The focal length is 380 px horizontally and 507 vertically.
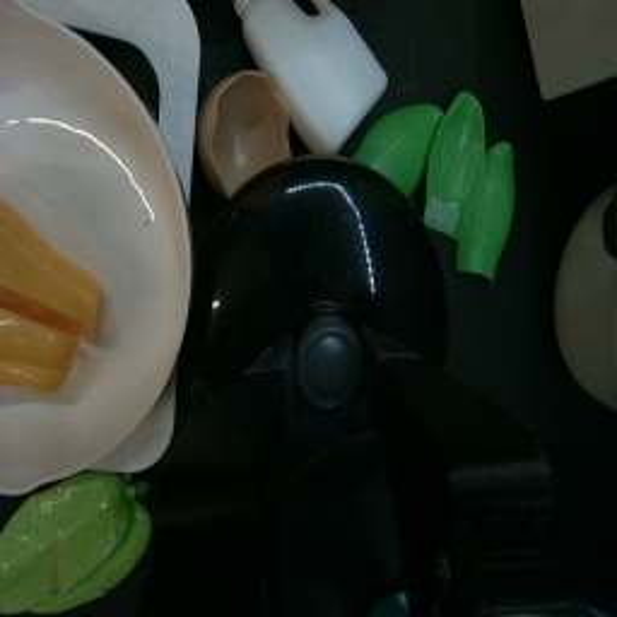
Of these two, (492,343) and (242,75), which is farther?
(492,343)

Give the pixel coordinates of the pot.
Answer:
[73,220]

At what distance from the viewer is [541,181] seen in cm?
22.1

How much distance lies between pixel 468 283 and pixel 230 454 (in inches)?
7.19

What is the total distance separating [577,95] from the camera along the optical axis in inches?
8.65

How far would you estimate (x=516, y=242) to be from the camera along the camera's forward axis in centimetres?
22.3

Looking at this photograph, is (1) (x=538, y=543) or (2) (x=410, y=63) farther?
(2) (x=410, y=63)

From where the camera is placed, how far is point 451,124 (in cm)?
19.3

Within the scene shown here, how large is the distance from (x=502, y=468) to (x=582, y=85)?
0.19 meters

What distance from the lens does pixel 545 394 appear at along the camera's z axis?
9.47 inches

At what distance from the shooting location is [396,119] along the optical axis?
195mm

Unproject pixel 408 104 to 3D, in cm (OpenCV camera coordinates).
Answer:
(5.2, -8.0, 20.0)

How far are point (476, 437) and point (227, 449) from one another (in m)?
0.05

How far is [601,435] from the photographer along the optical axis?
0.25m

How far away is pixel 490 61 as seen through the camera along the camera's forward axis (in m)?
0.21

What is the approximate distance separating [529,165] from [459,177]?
55 millimetres

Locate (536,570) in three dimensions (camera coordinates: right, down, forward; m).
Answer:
(0.040, 0.035, 0.066)

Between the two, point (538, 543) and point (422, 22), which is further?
point (422, 22)
